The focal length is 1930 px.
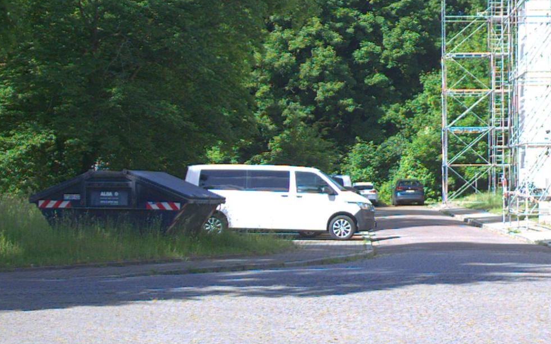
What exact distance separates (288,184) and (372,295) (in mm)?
28256

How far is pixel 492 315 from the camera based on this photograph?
19837mm

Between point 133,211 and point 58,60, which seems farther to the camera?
point 58,60

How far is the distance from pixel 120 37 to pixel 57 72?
11.5 feet

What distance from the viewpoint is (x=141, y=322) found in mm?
19204

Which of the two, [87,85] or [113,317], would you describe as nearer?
[113,317]

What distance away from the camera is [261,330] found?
18133mm

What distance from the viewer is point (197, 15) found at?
2632 inches

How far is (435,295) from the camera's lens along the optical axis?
881 inches

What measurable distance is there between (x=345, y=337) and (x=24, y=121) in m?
52.0

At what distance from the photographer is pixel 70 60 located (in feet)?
216

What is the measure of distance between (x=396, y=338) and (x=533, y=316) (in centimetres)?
277

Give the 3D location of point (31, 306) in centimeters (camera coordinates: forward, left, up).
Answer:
(2201, 277, -152)

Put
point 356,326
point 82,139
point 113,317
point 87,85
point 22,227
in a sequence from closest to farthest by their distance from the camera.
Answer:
point 356,326
point 113,317
point 22,227
point 87,85
point 82,139

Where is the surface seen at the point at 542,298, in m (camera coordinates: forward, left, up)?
(21.88, -3.04, -1.43)

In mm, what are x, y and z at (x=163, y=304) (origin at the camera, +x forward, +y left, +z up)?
(21656, 1253, -1479)

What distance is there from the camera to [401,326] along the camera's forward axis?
1849cm

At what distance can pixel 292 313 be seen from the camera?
2051 cm

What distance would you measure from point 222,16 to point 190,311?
48.5 m

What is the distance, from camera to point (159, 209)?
37.7m

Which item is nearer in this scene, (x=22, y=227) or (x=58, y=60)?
(x=22, y=227)

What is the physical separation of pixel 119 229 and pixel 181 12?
101ft

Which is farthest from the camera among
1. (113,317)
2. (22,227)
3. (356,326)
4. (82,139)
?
(82,139)
